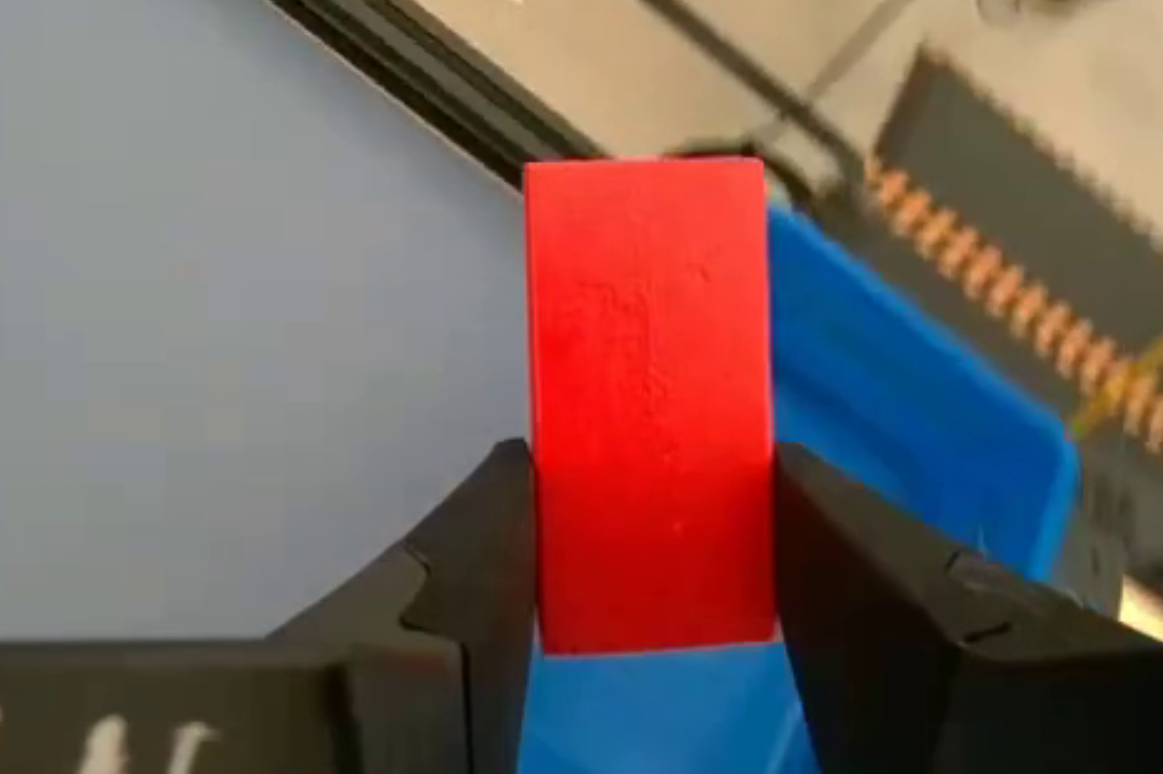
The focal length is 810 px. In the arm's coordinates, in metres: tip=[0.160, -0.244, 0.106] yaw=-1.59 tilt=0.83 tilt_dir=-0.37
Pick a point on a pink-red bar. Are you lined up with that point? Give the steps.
Pink-red bar: at (645, 333)
Going straight down, the gripper lands at: (645, 472)
Offset right in the image ≈ -0.007 m
Offset up in the image ≈ 0.012 m
Image right, in the arm's axes = (cos(yaw), sin(yaw)) = (cos(-1.59), sin(-1.59)) = (-0.019, -1.000)
Image up, in the arm's axes = (-sin(yaw), cos(yaw)) = (1.000, -0.019)
Move = offset right * image right + offset up * image up = -0.007 * (-0.019, -1.000) + 0.012 * (1.000, -0.019) = (0.012, 0.007) m
New position = tip + move = (0.160, -0.244) + (0.012, 0.007) = (0.172, -0.237) m
Length of the move = sqrt(0.012^2 + 0.007^2) = 0.014 m
Lined up (within 0.02 m)? 0.014 < 0.02, so yes
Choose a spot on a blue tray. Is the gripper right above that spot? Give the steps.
Blue tray: at (902, 433)
Going straight down, the gripper lands at: (645, 472)
Offset right in the image ≈ 0.125 m
Offset up in the image ≈ 0.040 m
Image right, in the arm's axes = (cos(yaw), sin(yaw)) = (cos(-1.59), sin(-1.59)) = (-0.019, -1.000)
Image up, in the arm's axes = (-sin(yaw), cos(yaw)) = (1.000, -0.019)
Move = offset right * image right + offset up * image up = 0.125 * (-0.019, -1.000) + 0.040 * (1.000, -0.019) = (0.038, -0.126) m
New position = tip + move = (0.160, -0.244) + (0.038, -0.126) = (0.198, -0.370) m
Length of the move = sqrt(0.038^2 + (-0.126)^2) = 0.132 m
Lined up (within 0.02 m)? 0.132 >= 0.02, so no
